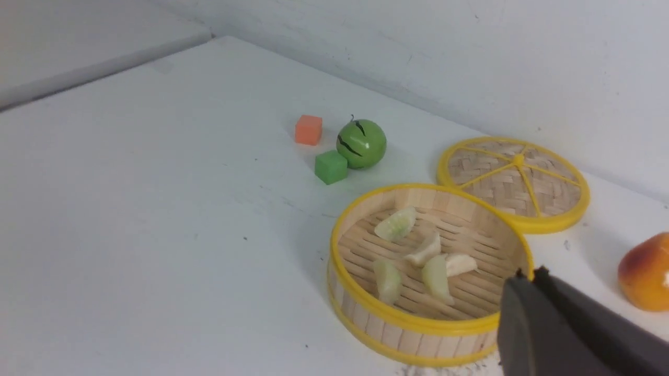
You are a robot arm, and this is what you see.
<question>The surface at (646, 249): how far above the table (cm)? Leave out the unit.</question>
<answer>6.9</answer>
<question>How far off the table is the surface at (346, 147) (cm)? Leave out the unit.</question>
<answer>4.8</answer>
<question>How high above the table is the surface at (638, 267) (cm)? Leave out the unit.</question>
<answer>5.4</answer>
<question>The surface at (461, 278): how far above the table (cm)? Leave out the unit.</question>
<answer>3.1</answer>
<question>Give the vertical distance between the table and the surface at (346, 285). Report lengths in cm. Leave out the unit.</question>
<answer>6.0</answer>
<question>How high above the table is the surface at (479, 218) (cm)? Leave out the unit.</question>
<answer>4.5</answer>
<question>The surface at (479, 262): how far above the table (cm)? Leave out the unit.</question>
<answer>2.9</answer>
